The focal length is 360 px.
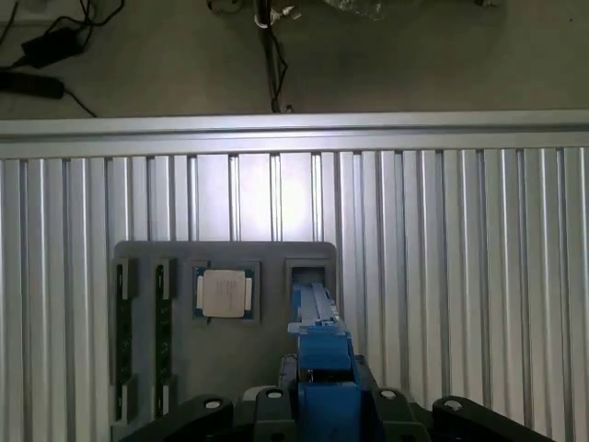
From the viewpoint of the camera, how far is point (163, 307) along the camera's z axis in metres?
0.320

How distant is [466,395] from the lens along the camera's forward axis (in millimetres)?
342

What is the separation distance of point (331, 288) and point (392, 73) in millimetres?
1069

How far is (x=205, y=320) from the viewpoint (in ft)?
1.080

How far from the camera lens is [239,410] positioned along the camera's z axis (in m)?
0.094

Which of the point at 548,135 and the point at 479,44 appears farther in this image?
the point at 479,44

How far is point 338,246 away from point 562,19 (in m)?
1.434

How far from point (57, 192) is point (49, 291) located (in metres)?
0.093

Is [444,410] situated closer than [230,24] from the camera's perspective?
Yes

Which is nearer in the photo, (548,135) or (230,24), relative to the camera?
(548,135)

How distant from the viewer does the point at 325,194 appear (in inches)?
13.51

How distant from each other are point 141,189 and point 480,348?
1.168 feet

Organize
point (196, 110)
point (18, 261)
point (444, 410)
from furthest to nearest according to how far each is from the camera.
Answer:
point (196, 110)
point (18, 261)
point (444, 410)

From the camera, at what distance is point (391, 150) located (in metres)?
0.348

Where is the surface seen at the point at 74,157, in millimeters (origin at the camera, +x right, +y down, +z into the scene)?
(-207, -63, 338)

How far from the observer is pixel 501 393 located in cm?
34.3

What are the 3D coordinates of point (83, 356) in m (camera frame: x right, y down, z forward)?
(-0.197, 0.123, 0.335)

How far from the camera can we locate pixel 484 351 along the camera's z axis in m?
0.346

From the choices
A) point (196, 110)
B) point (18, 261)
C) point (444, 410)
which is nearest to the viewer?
point (444, 410)

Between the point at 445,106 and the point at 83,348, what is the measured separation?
1.216m

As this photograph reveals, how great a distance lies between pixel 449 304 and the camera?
1.129ft

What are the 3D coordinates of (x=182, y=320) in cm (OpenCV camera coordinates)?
(-10.3, 8.9, 33.5)

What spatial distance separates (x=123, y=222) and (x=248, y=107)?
0.925 meters
